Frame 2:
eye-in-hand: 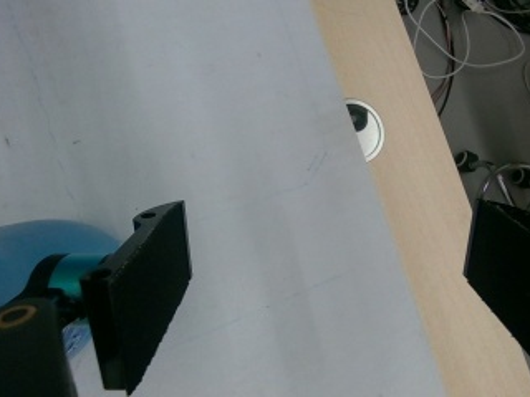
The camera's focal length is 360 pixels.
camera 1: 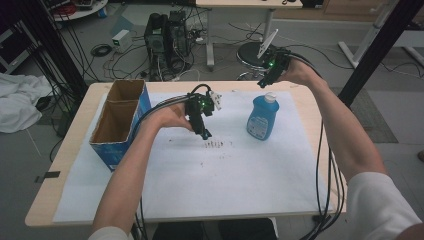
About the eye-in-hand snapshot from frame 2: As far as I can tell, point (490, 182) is 102.3 centimetres from the camera.
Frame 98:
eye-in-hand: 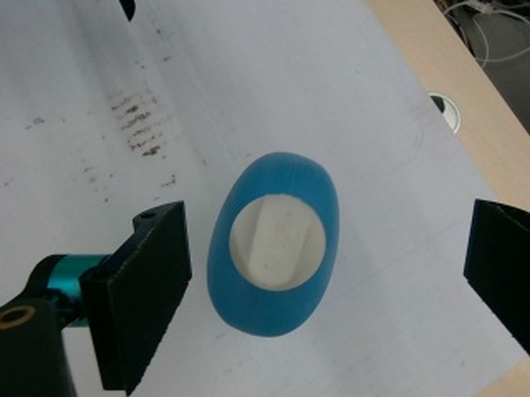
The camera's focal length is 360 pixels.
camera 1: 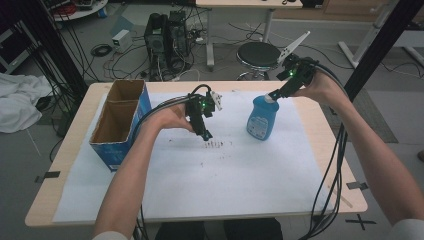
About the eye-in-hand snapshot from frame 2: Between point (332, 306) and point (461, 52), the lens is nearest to point (332, 306).
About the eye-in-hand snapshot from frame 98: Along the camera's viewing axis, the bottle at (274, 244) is 11.7 centimetres out.
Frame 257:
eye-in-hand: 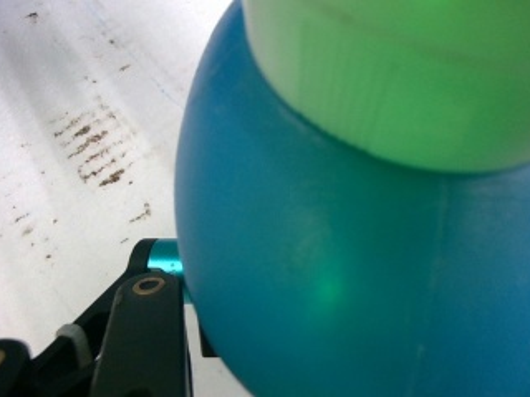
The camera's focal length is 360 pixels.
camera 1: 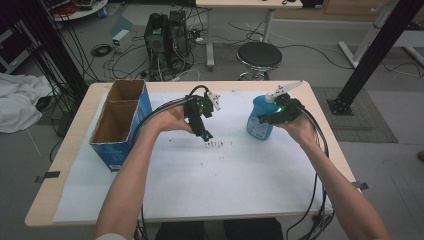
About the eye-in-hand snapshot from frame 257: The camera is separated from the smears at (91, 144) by 24.4 centimetres.
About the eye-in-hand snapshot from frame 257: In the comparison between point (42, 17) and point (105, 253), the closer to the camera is point (105, 253).
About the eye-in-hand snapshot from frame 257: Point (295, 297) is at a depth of 6.1 centimetres.
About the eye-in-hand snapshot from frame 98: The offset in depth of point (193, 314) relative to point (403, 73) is -6.3 centimetres.
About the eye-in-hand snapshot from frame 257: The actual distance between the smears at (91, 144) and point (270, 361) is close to 22.3 centimetres.
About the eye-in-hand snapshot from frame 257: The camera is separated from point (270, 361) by 6.4 centimetres.
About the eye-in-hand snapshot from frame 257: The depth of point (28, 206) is 22.5 centimetres.
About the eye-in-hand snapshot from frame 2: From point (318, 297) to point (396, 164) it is 13.7 centimetres.
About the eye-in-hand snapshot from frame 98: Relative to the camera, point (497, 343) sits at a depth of 29.6 centimetres.
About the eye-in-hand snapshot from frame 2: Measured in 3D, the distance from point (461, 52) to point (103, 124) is 126.2 centimetres.
